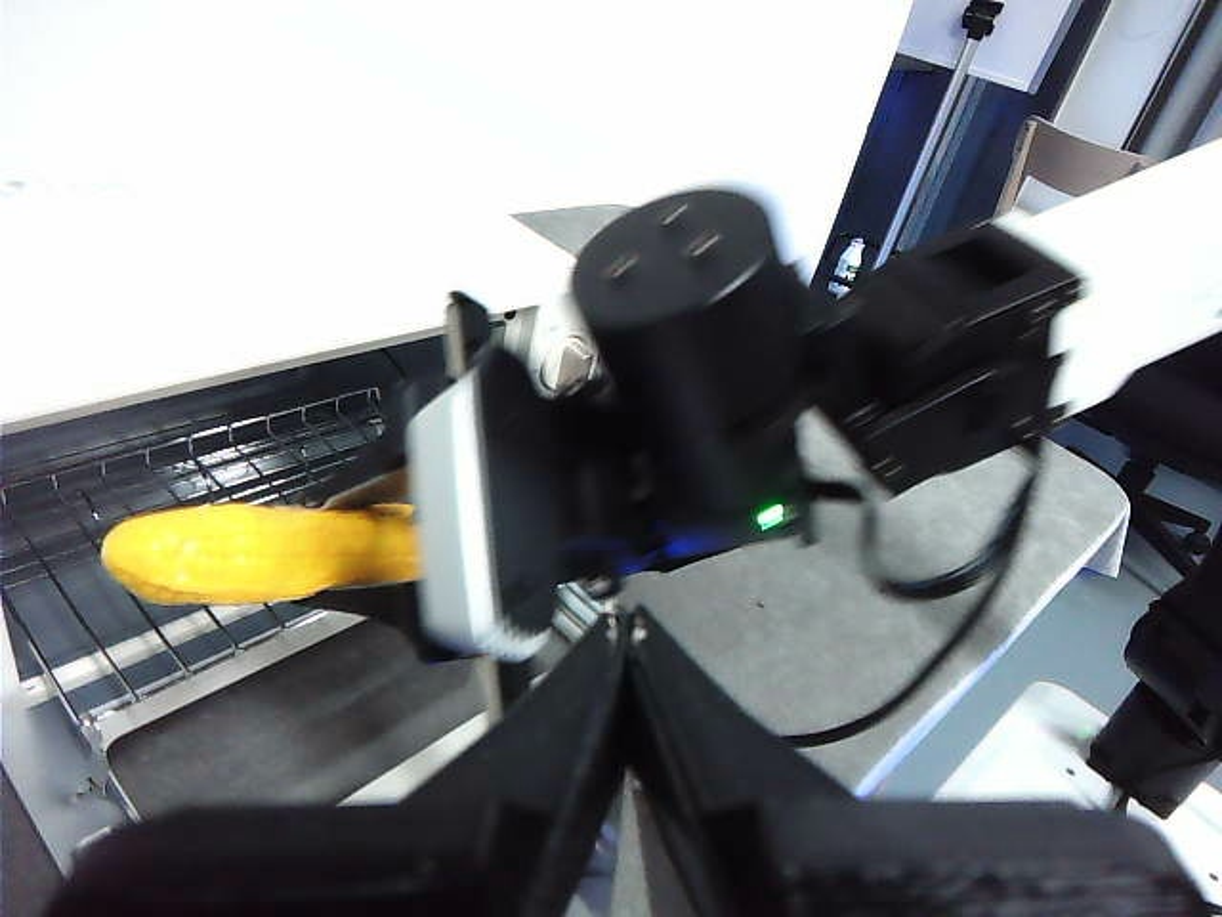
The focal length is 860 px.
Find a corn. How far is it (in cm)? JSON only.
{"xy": [237, 551], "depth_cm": 20.1}
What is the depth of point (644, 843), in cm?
11.0
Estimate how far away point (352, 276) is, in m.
0.451
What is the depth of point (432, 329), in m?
0.436
